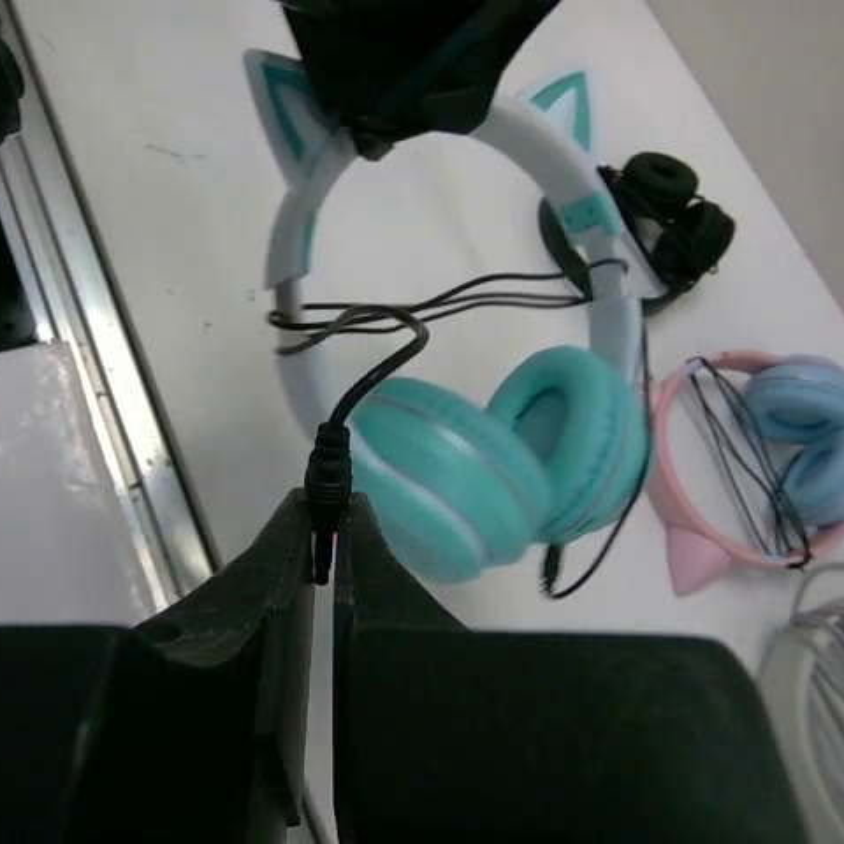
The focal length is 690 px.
**Question:** What's the camera depth reading for the teal-and-white cat ear located at [298, 130]?
**Answer:** ~22.7cm

**Question:** What does the teal-and-white cat ear located at [298, 130] measure lengthwise?
**Answer:** ~4.0cm

**Question:** Range to the black plug located at [329, 482]?
**Answer:** ~13.3cm

